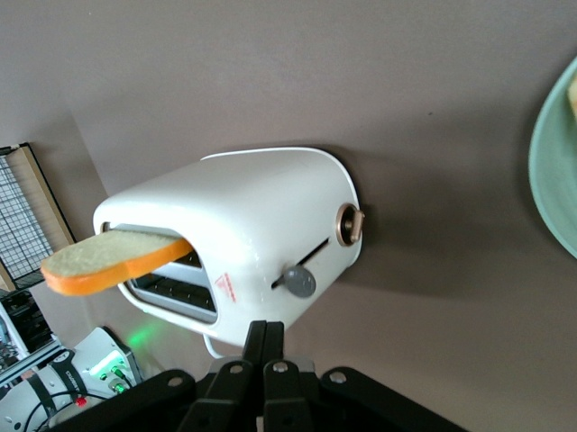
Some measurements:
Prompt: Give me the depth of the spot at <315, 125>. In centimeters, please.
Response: 34.1

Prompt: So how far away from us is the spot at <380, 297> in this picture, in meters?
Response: 0.378

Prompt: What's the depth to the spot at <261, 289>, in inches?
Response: 9.3

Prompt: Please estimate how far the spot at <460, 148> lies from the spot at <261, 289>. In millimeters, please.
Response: 190

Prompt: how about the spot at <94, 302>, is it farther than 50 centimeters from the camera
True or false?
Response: true

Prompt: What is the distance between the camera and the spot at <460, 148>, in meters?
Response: 0.274

